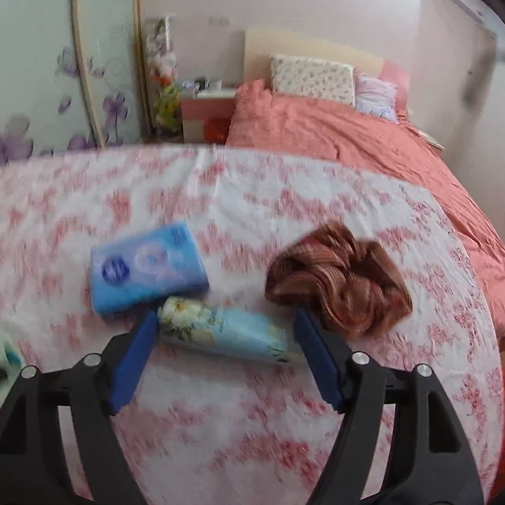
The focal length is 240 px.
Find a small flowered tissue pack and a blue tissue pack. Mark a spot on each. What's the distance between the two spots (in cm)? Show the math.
Small flowered tissue pack: at (225, 329), depth ~ 11.5 cm
Blue tissue pack: at (148, 272), depth ~ 13.6 cm
Offset across the image ~ 5.3 cm
Depth offset = 13.6 - 11.5 = 2.1 cm
Total distance = sqrt(offset across the image**2 + depth offset**2) = sqrt(5.3**2 + 2.1**2) = 5.7 cm
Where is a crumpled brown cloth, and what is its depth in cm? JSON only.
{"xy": [338, 280], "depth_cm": 11.9}
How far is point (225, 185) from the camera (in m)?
0.23
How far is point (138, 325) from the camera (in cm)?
9.9
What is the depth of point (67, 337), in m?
0.12
